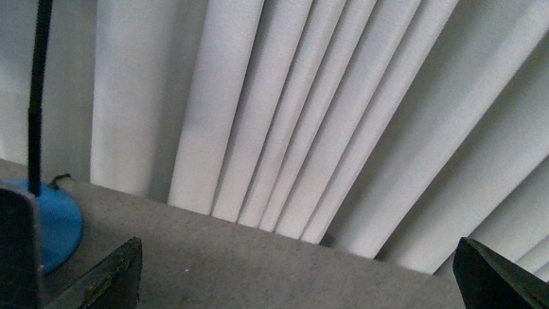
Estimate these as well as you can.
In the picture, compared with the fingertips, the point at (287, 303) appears lower.
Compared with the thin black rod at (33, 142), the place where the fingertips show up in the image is lower.
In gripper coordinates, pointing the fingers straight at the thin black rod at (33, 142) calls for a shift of 0.228 meters to the left and 0.090 meters down.
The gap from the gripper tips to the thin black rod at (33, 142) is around 0.346 meters.
